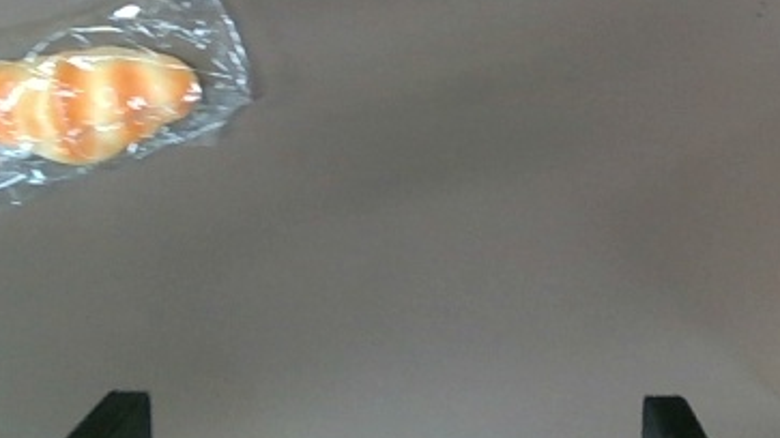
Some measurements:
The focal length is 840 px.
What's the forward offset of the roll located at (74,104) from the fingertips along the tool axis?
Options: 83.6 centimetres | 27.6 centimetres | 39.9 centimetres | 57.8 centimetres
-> 27.6 centimetres
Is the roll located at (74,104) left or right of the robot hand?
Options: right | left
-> left
